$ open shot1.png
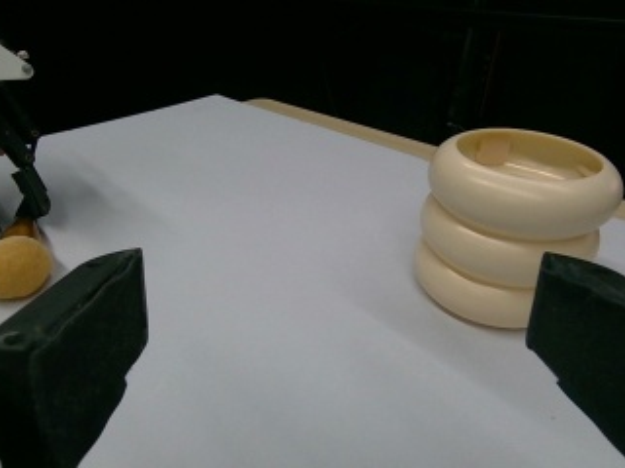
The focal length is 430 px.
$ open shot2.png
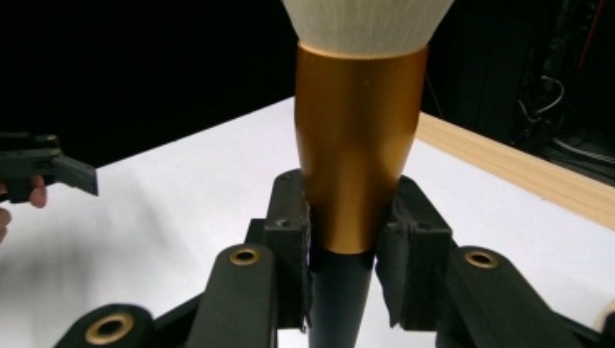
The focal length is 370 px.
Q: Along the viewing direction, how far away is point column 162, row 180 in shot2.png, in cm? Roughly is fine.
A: 45
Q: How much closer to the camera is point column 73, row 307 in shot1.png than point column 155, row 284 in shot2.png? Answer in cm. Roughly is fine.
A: 26
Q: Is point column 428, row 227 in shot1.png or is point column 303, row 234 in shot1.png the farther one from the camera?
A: point column 303, row 234 in shot1.png
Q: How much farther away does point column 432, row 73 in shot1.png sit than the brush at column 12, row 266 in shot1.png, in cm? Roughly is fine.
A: 112
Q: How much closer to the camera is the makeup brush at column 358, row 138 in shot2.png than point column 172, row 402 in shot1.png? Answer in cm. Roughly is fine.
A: 14
